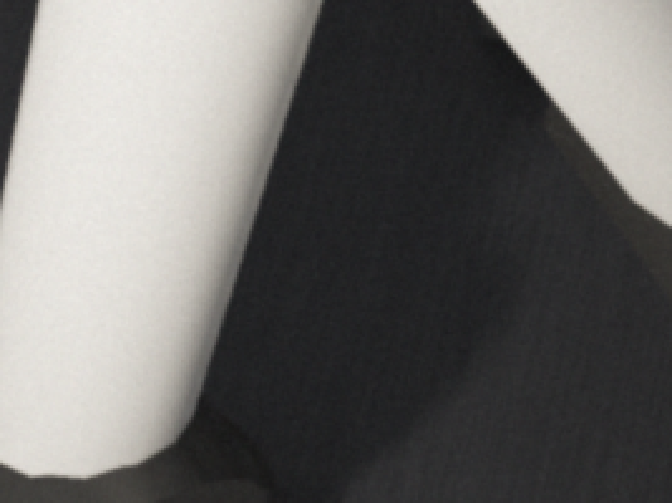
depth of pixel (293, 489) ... 32.1 inches
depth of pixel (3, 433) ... 26.4 inches
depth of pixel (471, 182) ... 33.5 inches
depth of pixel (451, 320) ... 32.8 inches
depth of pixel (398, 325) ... 32.8 inches
